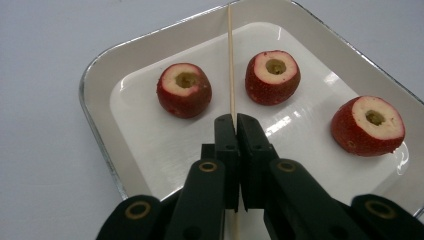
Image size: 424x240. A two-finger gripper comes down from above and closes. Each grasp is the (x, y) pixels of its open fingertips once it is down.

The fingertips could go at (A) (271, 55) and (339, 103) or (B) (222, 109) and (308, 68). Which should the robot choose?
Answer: B

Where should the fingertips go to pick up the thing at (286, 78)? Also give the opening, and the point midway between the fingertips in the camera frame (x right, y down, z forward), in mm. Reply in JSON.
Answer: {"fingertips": [[226, 71], [310, 103]], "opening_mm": 53, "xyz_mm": [33, -20, 129]}

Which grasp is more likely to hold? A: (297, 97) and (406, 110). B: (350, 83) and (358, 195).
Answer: B

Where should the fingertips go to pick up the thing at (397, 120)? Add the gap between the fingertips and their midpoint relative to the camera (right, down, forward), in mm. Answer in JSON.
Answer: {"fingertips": [[321, 97], [398, 176]], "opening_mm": 54, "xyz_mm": [78, 7, 116]}

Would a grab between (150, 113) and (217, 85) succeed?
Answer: Yes

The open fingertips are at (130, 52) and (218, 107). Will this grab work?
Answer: No

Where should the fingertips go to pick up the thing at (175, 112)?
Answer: [[139, 103], [229, 93]]

